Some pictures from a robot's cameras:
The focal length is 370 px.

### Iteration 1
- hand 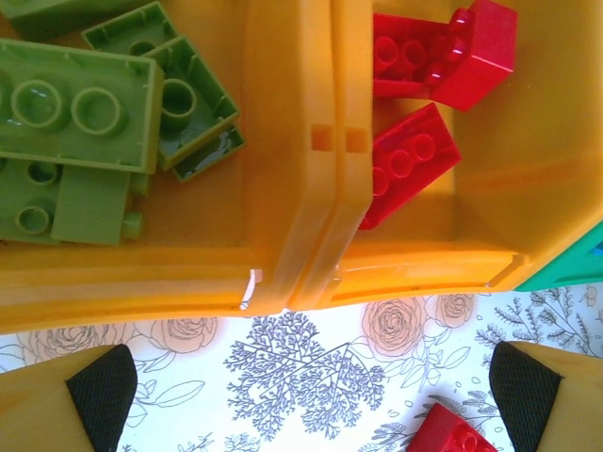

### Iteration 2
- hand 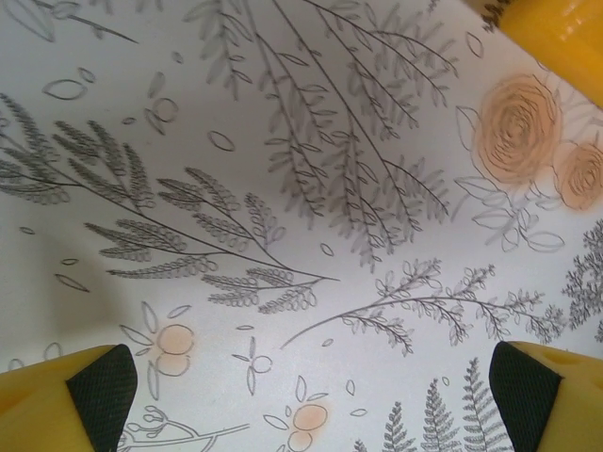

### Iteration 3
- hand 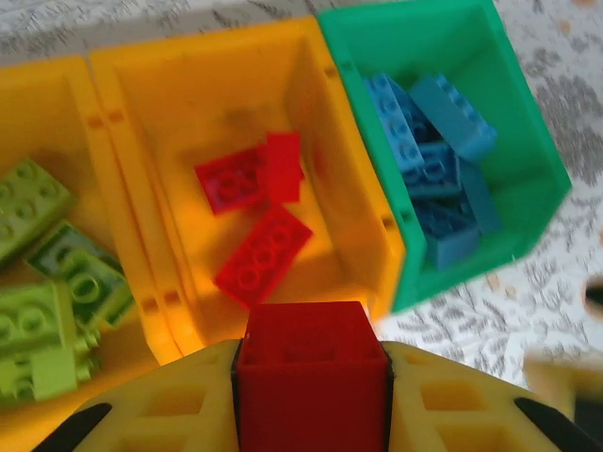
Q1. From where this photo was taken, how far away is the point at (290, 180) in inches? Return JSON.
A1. {"answer_in": 9}

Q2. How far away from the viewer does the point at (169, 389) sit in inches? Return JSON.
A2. {"answer_in": 3}

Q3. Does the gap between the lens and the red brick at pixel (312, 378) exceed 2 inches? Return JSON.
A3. {"answer": true}

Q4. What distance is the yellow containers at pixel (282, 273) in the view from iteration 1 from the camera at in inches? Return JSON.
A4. {"answer_in": 5}

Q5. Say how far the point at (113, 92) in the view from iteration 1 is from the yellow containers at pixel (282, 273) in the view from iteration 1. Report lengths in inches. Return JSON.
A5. {"answer_in": 3}

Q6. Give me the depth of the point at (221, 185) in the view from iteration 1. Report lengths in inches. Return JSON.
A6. {"answer_in": 6}

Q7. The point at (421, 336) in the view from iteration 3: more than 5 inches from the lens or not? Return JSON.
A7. {"answer": true}

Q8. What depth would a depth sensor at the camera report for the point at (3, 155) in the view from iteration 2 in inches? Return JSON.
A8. {"answer_in": 4}

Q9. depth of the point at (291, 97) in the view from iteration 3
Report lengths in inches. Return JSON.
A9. {"answer_in": 10}

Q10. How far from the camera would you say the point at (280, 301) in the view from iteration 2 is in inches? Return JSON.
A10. {"answer_in": 5}

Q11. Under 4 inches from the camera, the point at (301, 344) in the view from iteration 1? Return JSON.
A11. {"answer": false}

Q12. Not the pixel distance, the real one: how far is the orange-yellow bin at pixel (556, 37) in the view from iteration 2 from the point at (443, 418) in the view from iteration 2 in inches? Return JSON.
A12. {"answer_in": 6}

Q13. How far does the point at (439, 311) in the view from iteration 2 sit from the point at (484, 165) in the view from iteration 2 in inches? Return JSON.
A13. {"answer_in": 2}

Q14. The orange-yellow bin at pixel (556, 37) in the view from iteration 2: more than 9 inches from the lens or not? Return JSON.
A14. {"answer": false}

